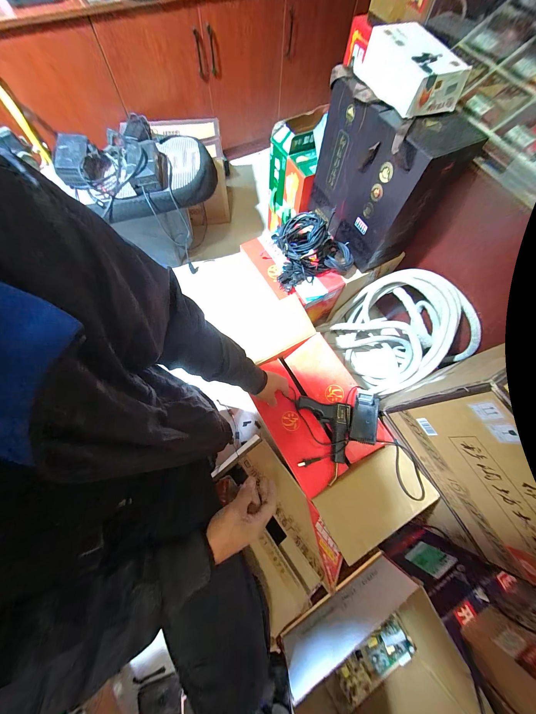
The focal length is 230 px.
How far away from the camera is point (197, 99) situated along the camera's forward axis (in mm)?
1092

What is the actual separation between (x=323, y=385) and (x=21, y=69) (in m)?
1.50

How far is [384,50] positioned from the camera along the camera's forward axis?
1.876 ft

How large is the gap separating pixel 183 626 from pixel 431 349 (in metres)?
0.93

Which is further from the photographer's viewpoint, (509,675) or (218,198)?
(218,198)

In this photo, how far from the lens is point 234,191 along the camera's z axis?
4.514 feet

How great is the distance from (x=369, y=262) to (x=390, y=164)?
0.853 feet

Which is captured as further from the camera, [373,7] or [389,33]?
[373,7]

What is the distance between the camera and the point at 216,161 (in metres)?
0.98

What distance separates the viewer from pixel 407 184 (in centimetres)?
55.4

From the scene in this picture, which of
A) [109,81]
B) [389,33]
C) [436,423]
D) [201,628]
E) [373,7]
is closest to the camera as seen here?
[201,628]

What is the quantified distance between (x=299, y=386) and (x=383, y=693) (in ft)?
2.87

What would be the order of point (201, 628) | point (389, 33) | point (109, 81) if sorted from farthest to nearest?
point (109, 81) → point (389, 33) → point (201, 628)

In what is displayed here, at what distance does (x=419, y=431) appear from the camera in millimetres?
537

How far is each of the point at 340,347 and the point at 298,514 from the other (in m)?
0.65

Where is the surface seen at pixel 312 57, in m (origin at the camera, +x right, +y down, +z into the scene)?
(0.204, -1.363, 1.066)

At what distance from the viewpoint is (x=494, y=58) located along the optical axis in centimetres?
55.4

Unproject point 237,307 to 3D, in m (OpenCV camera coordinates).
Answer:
(-0.148, -0.235, 1.119)

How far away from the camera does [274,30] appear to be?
0.98m

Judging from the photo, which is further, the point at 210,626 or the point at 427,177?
the point at 427,177

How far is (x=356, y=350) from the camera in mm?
1014

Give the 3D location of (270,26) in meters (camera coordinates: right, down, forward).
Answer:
(0.012, -1.368, 0.968)

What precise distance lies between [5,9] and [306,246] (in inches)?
47.07
